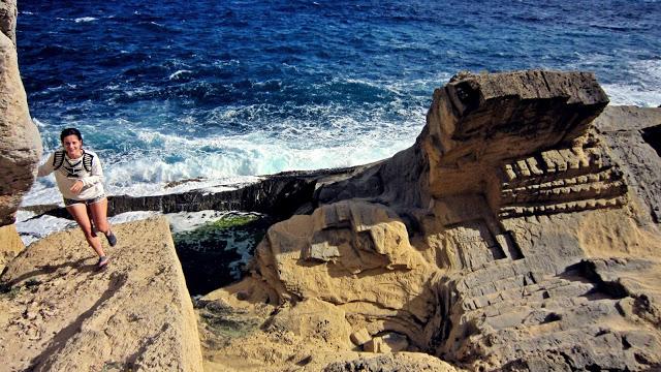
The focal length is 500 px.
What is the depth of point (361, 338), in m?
5.355
